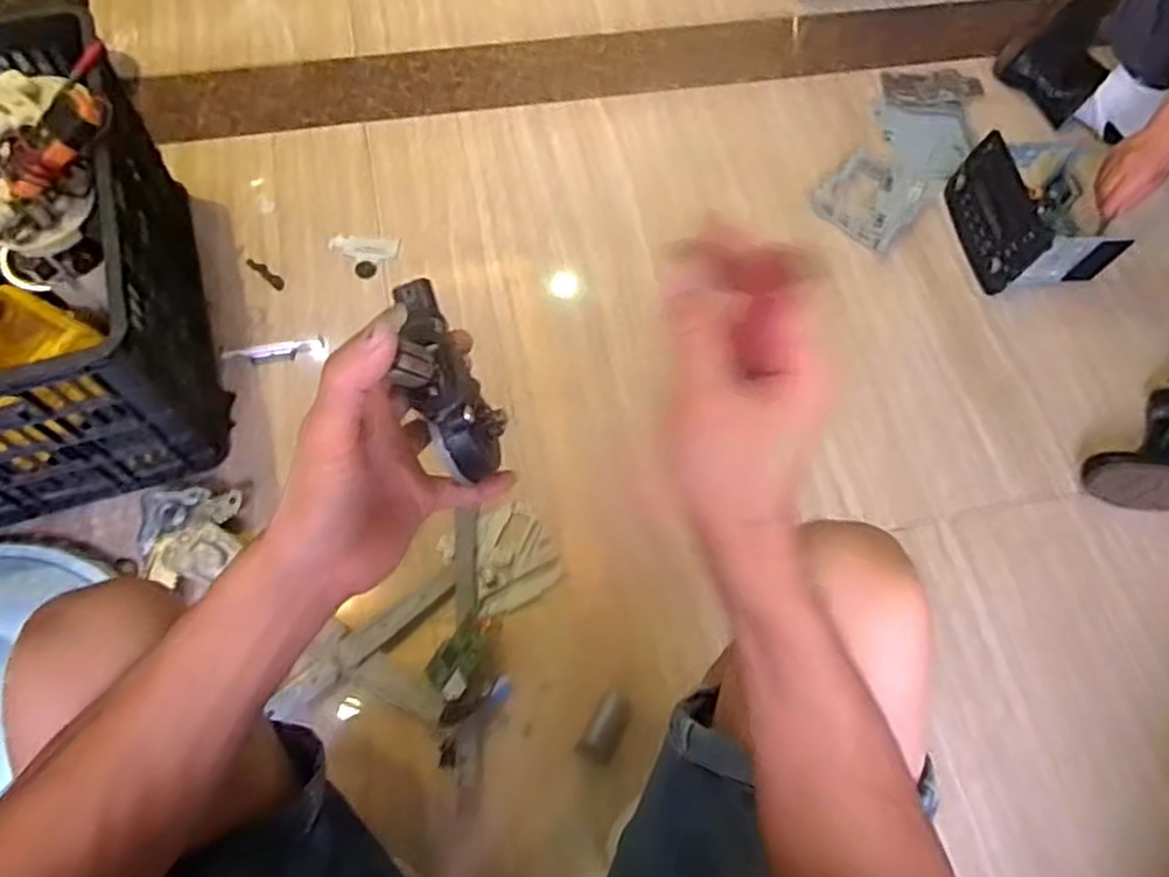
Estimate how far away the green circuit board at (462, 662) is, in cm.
84.2
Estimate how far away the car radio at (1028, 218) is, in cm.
114.0
